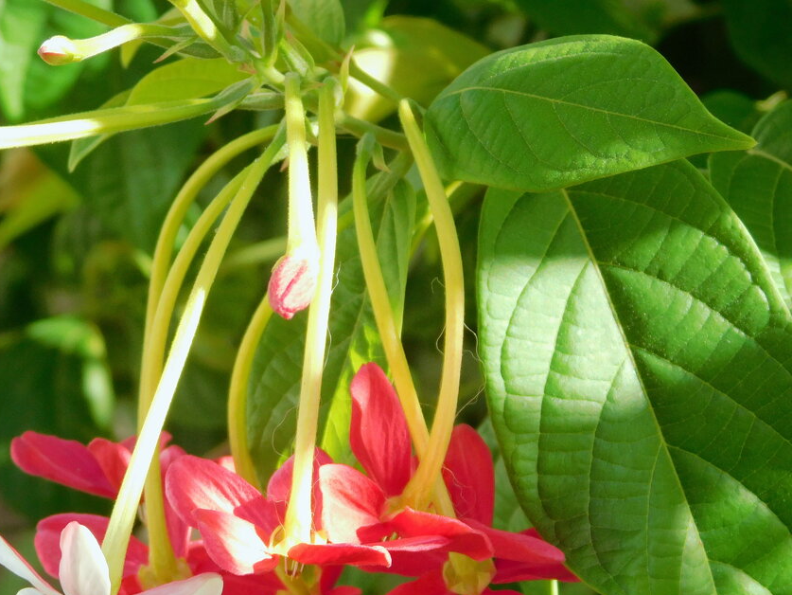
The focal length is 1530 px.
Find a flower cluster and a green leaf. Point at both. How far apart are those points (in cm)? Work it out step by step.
Flower cluster: at (294, 568), depth ≈ 22.6 cm
Green leaf: at (569, 115), depth ≈ 22.7 cm
Difference across the image ≈ 7.9 cm
Depth difference = 22.7 − 22.6 = 0.1 cm
Straight-line distance = √(difference across the image² + depth difference²) = √(7.9² + 0.1²) = 7.9 cm
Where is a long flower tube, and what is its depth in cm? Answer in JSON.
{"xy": [314, 335], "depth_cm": 21.6}
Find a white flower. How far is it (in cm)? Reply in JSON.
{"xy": [96, 590], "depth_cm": 20.1}
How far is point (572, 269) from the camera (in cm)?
24.8
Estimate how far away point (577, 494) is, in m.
0.234
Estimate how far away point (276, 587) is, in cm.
23.7
